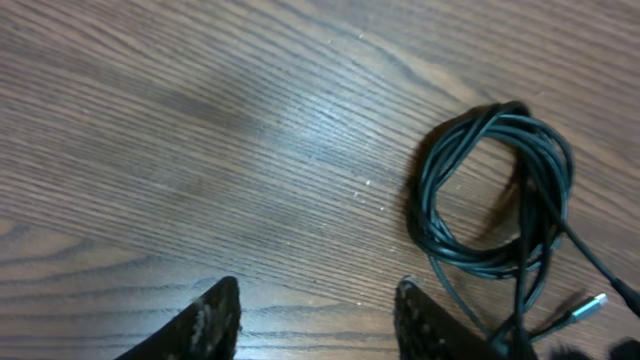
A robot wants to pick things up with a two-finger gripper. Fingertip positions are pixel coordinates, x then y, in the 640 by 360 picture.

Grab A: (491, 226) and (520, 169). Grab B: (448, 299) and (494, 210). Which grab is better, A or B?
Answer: B

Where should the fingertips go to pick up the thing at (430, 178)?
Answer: [[473, 296], [492, 221]]

